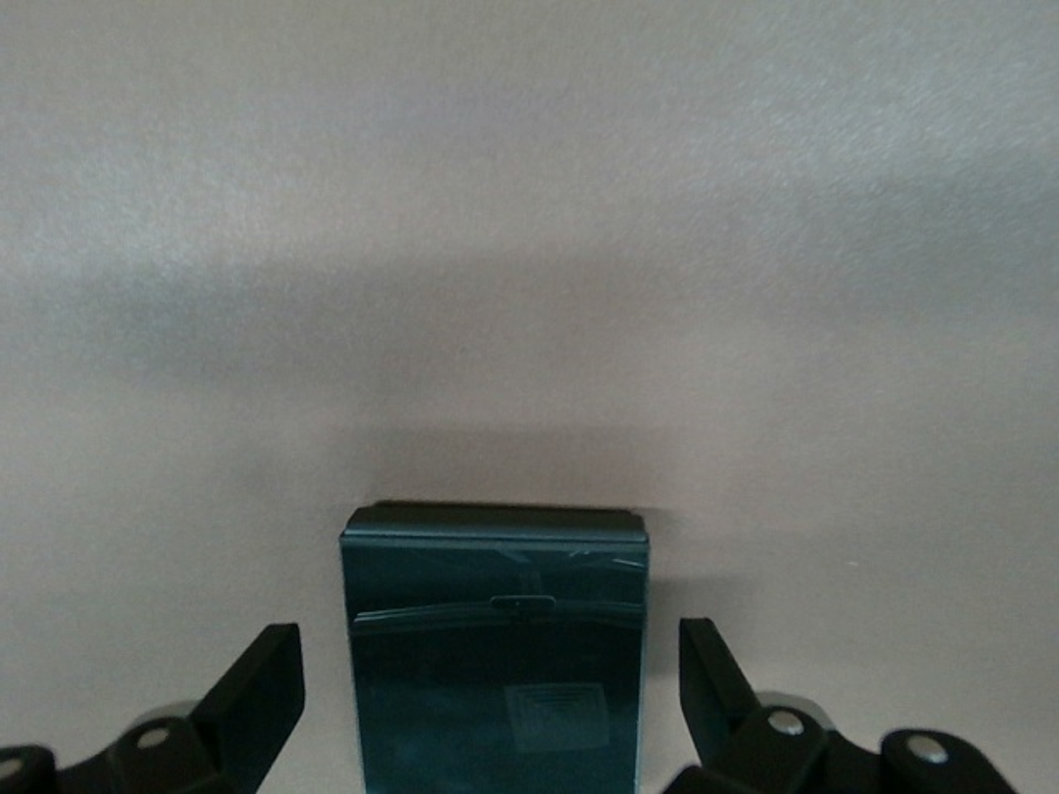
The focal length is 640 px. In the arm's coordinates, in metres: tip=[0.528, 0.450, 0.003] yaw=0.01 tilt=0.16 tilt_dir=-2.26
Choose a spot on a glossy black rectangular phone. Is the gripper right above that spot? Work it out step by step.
Glossy black rectangular phone: pixel (495, 654)
Spot straight below the gripper: (491, 632)
Offset right in the picture ≈ 0.004 m
Offset up in the picture ≈ 0.005 m (measured parallel to the ground, though from here the point appears below the landing spot)
Picture right, in the arm's axes = (cos(yaw), sin(yaw)) = (cos(0.01), sin(0.01)) = (1.000, 0.010)
Picture up, in the arm's axes = (-sin(yaw), cos(yaw)) = (-0.010, 1.000)
Move = offset right × picture right + offset up × picture up = 0.004 × (1.000, 0.010) + 0.005 × (-0.010, 1.000) = (0.004, 0.005) m
Goal = tip + move = (0.528, 0.450) + (0.004, 0.005) = (0.532, 0.455) m
Distance to move = √(0.004² + 0.005²) = 0.006 m
Lined up (within 0.02 m)? 0.006 < 0.02, so yes
